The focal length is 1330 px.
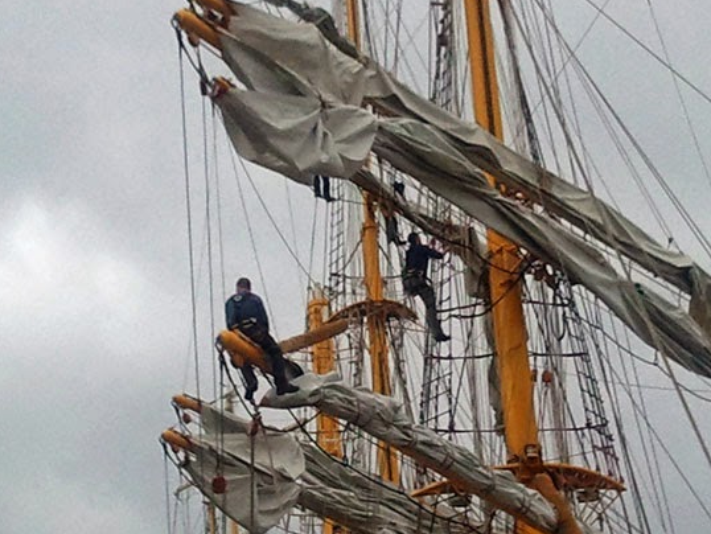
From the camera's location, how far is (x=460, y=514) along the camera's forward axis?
48.0ft

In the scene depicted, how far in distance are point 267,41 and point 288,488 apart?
4.74 metres

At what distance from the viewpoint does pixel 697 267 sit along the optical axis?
14803mm

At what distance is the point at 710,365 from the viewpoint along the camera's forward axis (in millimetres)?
14346

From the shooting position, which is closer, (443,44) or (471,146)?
(471,146)

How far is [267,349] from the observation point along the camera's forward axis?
11.3 metres

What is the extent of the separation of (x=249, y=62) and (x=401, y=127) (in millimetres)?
1864

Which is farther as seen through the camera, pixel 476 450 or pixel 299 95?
pixel 476 450

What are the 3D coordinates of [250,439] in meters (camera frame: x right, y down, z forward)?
(-1.06, 1.74, 13.37)

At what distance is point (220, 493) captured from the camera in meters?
13.0

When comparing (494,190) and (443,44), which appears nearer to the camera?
(494,190)

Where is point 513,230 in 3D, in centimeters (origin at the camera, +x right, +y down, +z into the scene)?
(162, -37, 1360)

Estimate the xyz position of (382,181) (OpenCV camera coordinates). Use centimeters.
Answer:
(32, -100, 1556)

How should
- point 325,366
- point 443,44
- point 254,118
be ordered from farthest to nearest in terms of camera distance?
point 325,366, point 443,44, point 254,118

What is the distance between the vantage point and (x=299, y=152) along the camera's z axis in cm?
1169

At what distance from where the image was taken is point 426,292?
55.1 ft

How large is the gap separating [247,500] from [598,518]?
4025 mm

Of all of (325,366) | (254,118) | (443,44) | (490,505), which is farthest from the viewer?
(325,366)

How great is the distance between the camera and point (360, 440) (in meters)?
21.1

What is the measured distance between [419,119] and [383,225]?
644 cm

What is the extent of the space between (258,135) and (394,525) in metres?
6.12

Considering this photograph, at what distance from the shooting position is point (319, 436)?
25.1m

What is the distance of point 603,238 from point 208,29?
5100mm
